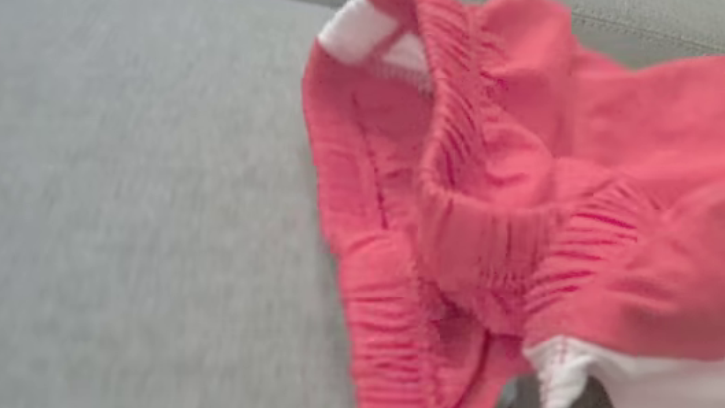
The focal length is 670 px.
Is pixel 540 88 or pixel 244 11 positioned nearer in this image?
pixel 540 88

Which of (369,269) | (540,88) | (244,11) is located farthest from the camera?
(244,11)

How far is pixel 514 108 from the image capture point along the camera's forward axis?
0.598 feet

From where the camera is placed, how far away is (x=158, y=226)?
0.178 meters

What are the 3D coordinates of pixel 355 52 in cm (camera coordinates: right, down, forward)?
(0.0, -3.9, 19.4)

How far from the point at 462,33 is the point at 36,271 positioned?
11.0 centimetres

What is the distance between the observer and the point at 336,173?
185mm

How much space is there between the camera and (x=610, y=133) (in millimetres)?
216

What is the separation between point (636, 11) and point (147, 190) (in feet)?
1.350

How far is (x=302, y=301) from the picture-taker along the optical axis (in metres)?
0.163

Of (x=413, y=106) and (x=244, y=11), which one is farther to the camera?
(x=244, y=11)

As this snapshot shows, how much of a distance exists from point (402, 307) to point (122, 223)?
0.072m

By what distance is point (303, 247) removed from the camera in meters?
0.178

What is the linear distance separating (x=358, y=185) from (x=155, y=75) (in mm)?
85

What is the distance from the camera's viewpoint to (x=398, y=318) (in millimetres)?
143

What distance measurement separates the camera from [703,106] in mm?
229

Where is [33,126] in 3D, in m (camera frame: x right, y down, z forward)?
(-0.082, -0.018, 0.204)

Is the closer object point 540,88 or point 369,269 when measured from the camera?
point 369,269

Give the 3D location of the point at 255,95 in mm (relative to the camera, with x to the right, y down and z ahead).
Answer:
(-31, -32, 233)

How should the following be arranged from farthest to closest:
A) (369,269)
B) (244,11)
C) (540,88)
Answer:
(244,11) → (540,88) → (369,269)

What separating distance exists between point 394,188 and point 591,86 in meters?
0.086

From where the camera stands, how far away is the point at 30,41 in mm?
239

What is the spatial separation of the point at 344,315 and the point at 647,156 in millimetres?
116
